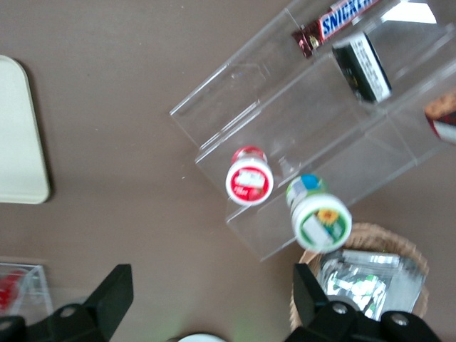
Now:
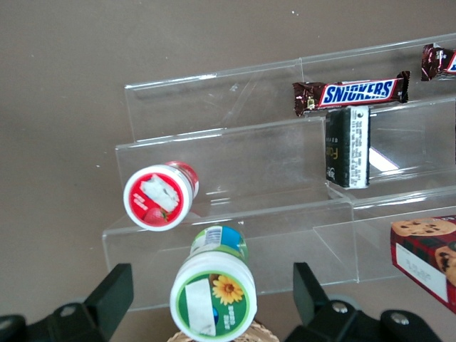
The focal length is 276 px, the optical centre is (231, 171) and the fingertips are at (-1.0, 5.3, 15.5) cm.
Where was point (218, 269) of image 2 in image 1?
[315, 207]
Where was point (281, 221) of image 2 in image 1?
[339, 149]
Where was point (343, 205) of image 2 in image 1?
[379, 117]
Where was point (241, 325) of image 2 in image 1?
[346, 230]
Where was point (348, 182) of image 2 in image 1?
[375, 98]
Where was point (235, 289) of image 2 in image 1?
[332, 212]
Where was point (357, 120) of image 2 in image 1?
[359, 48]
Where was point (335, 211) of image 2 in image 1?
[376, 123]
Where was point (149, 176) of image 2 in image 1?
[237, 172]
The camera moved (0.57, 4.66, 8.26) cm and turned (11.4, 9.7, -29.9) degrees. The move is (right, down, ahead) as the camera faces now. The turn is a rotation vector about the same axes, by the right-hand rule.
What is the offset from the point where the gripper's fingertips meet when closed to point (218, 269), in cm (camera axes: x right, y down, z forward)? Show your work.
Match in image 1: (315, 207)
Lens distortion: small
Corrected for the turn = (315, 207) rotated by (-11.4, -9.7, 29.9) degrees = (227, 288)
Shift in y = 288 - 269 = 19 px
Pixels from centre = 288 - 171 = 117 px
Depth = (focal length * move down - pixels from centre * move ahead) / shift = (276 * 4.66 - 117 * 8.26) / 19 = (1286.16 - 966.42) / 19 = 319.74 / 19 = 16.8 cm
Right of the camera = (x - centre x) * depth / focal length = (218 - 231) * 16.8 / 276 = -0.8 cm
Down from the camera = (y - centre y) * depth / focal length = (269 - 171) * 16.8 / 276 = 6.0 cm
From the fingertips = (right, down, depth) - fingertips = (-0.8, 6.0, 16.8) - (-1.0, 5.3, 15.5) = (0.2, 0.7, 1.3) cm
Between the fingers? maybe
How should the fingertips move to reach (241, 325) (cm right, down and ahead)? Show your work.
Match in image 1: (346, 230)
Lens distortion: small
Corrected for the turn = (346, 230) rotated by (-11.4, -9.7, 29.9) degrees = (243, 325)
Shift in x = 243 - 241 = 2 px, too small to triangulate
Depth ~ 16.9 cm
Right of the camera = (x - centre x) * depth / focal length = (241 - 231) * 16.9 / 276 = 0.6 cm
Down from the camera = (y - centre y) * depth / focal length = (325 - 171) * 16.9 / 276 = 9.4 cm
From the fingertips = (right, down, depth) - fingertips = (0.6, 9.4, 16.9) - (-1.0, 5.3, 15.5) = (1.6, 4.1, 1.4) cm
Between the fingers? no
